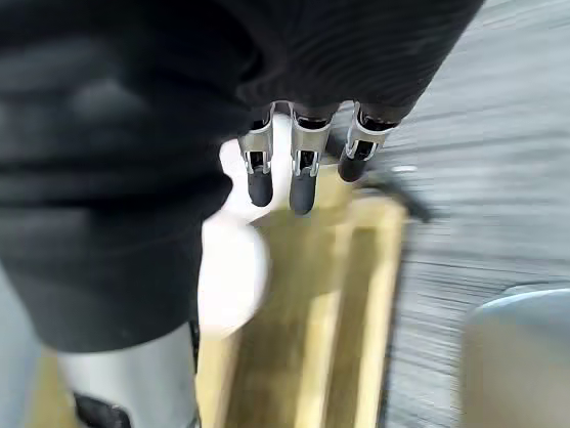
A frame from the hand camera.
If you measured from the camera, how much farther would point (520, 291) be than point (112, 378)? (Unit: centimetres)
41.9
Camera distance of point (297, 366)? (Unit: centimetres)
38.9
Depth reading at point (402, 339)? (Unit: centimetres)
56.9
